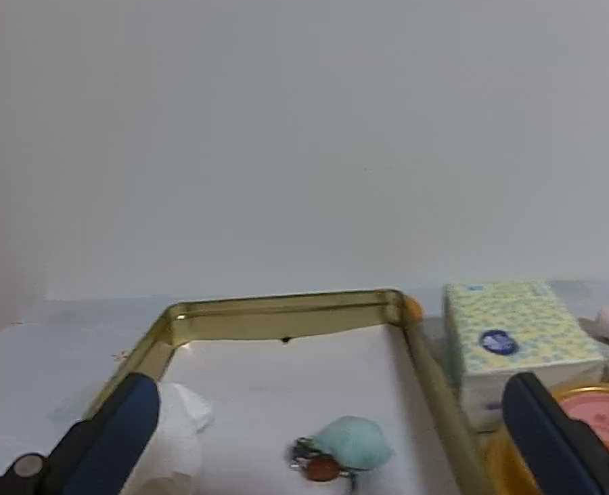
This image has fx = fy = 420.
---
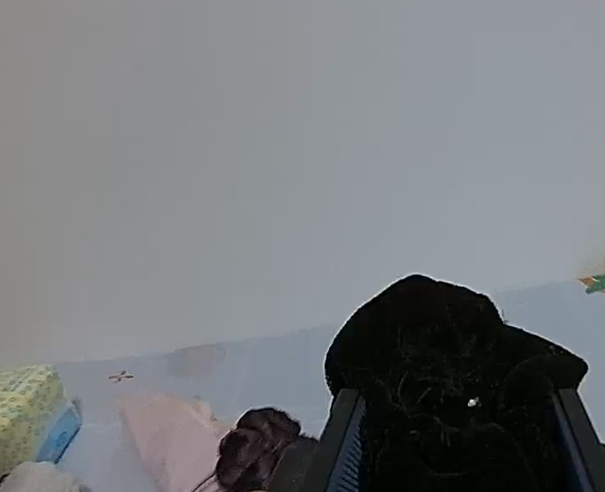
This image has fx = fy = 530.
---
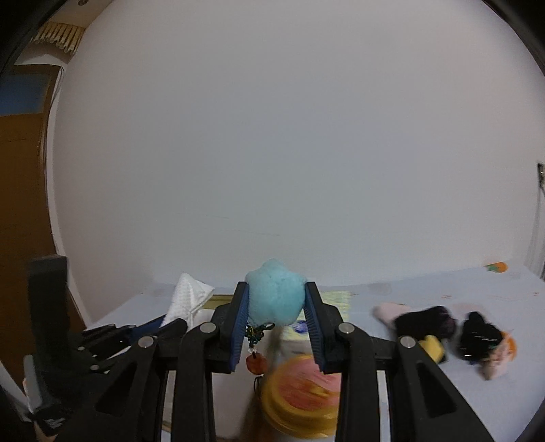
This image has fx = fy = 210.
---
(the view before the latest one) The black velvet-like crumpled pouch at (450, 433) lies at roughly 10.2 centimeters from the camera.
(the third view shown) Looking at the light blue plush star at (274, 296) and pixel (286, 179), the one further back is pixel (286, 179).
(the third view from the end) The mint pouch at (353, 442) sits 20.0 centimeters from the camera.
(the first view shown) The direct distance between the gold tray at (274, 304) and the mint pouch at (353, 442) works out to 16.5 centimeters.
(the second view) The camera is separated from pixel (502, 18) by 37.7 centimeters.
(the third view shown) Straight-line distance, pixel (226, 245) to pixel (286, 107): 37.1 centimeters.
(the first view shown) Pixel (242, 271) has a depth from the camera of 47.4 centimeters.
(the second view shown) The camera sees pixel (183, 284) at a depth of 45.2 centimeters.
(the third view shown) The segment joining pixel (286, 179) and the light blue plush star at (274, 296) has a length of 37.3 centimeters.
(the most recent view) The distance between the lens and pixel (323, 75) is 36.3 centimeters.
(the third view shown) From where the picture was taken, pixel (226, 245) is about 54.5 centimeters away.
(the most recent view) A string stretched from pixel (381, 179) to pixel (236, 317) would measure 43.3 centimeters.
